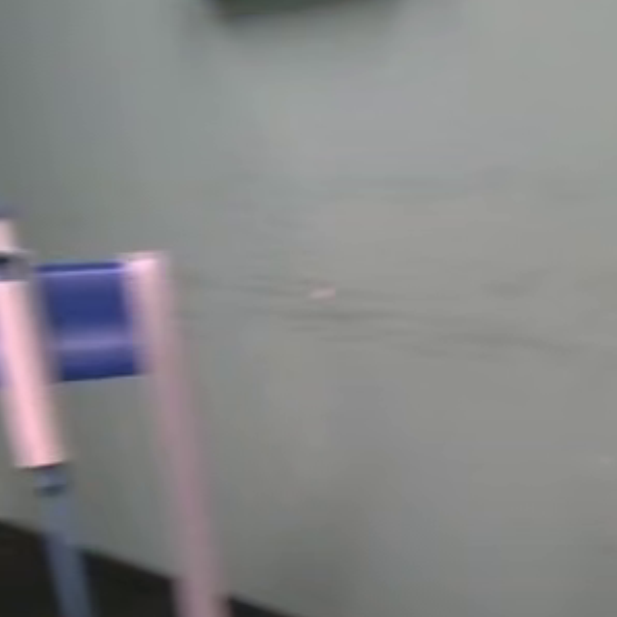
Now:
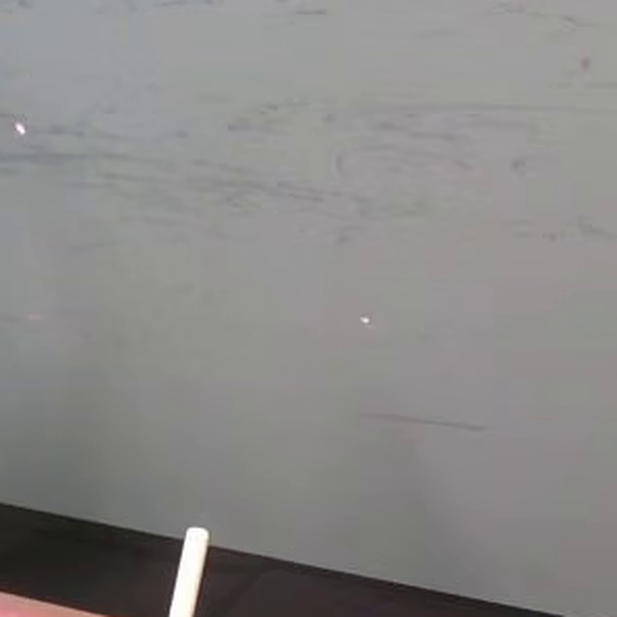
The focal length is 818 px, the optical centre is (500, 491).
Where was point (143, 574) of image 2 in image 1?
out of view
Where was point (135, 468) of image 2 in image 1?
[387, 580]
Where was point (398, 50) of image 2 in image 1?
out of view
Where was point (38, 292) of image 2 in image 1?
[322, 425]
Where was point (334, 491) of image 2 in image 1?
[564, 615]
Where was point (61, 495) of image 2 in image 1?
[321, 598]
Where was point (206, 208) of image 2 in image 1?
[468, 358]
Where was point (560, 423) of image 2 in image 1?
out of view
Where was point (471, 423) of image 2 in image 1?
out of view
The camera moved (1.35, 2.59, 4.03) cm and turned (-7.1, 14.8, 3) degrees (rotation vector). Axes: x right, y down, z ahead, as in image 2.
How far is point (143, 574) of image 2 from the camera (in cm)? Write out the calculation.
Same point in image 1: out of view, so can't triangulate
Depth by eye ≈ 46.7 cm
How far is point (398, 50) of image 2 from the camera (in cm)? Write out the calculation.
Same point in image 1: out of view, so can't triangulate
Depth by eye ≈ 59.7 cm
